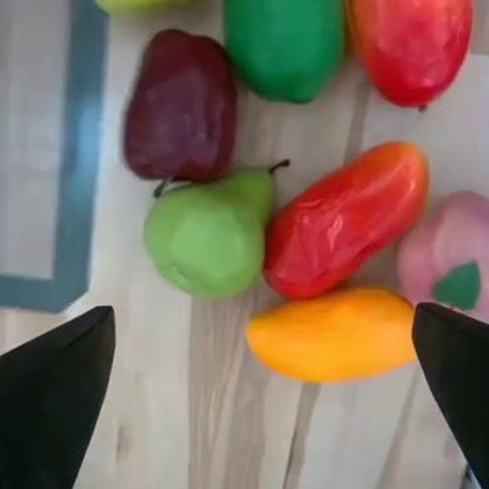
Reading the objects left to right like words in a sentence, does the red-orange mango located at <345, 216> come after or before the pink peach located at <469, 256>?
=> before
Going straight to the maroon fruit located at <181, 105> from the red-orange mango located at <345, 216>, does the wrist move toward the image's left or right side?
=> left
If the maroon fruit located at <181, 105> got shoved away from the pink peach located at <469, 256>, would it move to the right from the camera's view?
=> no
